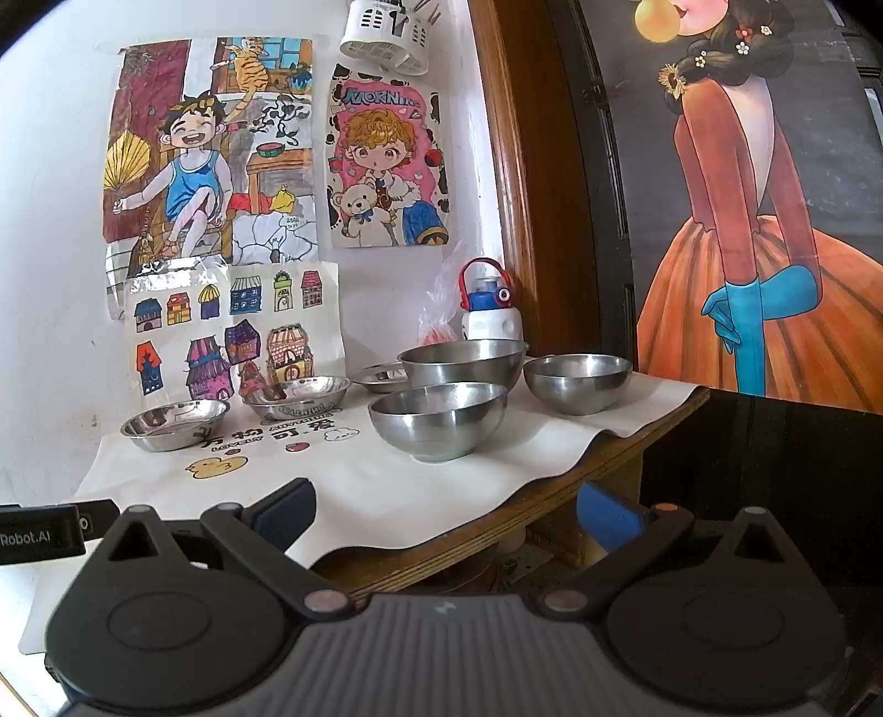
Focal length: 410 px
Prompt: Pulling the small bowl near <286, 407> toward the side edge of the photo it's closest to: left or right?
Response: left

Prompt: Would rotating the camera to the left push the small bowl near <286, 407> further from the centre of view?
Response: no

